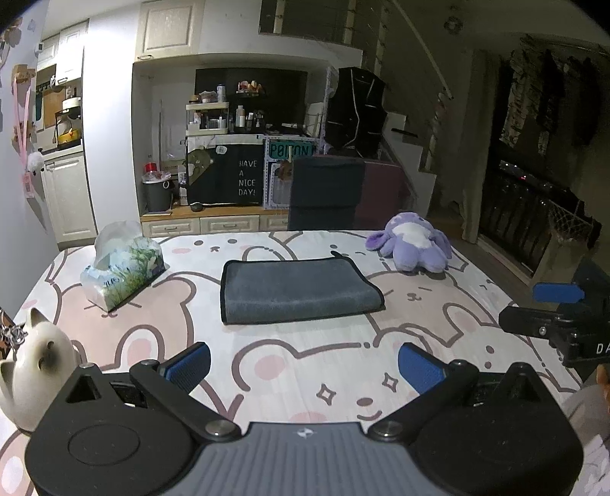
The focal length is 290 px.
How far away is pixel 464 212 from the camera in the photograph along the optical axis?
108.54 inches

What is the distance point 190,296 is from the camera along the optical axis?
51.7cm

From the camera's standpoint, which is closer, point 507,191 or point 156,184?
point 156,184

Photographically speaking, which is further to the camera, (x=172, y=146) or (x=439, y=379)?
(x=172, y=146)

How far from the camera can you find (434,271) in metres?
0.631

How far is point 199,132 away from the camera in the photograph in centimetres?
184.4

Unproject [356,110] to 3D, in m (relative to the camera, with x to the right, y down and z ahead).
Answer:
(0.393, -1.263, 1.850)

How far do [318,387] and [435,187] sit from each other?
3089 mm

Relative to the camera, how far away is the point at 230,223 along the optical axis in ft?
7.281

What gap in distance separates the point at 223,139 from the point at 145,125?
72.2 centimetres

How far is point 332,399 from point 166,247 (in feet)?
1.791

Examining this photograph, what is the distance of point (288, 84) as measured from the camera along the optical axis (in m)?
2.038

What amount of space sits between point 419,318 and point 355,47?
6.851ft

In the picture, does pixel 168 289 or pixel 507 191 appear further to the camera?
pixel 507 191

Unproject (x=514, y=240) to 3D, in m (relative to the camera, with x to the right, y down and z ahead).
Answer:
(2.186, -0.395, 2.345)

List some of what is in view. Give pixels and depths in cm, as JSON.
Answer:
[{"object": "tissue pack", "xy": [122, 267], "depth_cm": 45.8}, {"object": "purple plush toy", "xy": [412, 244], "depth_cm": 65.4}, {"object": "dark chair", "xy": [324, 194], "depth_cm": 138.4}, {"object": "dark grey towel", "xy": [297, 289], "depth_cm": 54.8}, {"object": "table", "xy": [305, 381], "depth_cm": 39.0}]

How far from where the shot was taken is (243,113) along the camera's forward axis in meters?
1.855

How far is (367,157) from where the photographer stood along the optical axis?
2.118m
